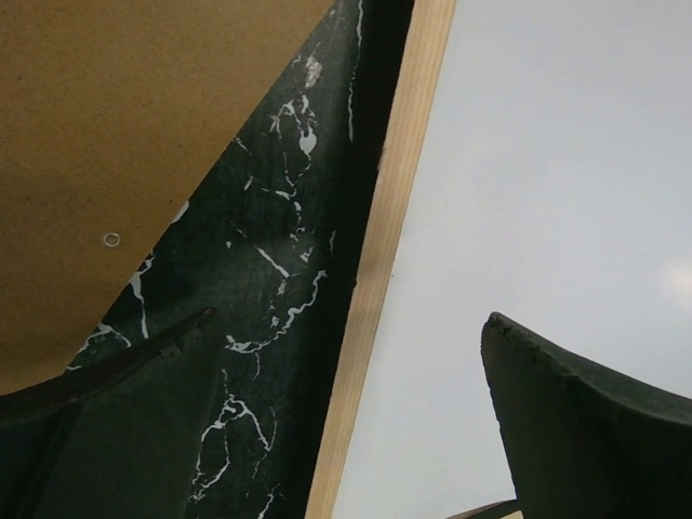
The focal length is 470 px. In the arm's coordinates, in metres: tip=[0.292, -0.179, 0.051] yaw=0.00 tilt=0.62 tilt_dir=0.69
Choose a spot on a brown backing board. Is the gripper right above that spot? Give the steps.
Brown backing board: pixel (82, 100)
Where the gripper would land: (306, 270)
Error right in the image ~ -0.059 m
Error up in the image ~ 0.067 m
Image right, in the arm's axes = (cos(yaw), sin(yaw)) = (cos(0.00), sin(0.00)) = (1.000, 0.000)
Image up, in the arm's axes = (-sin(yaw), cos(yaw)) = (0.000, 1.000)
Move = error right * image right + error up * image up = -0.059 * (1.000, 0.000) + 0.067 * (0.000, 1.000) = (-0.059, 0.067) m
New position = tip + move = (0.292, -0.179) + (-0.059, 0.067) = (0.233, -0.112) m
Length of the move = sqrt((-0.059)**2 + 0.067**2) = 0.089 m
Lined up (within 0.02 m)? 0.089 >= 0.02, so no
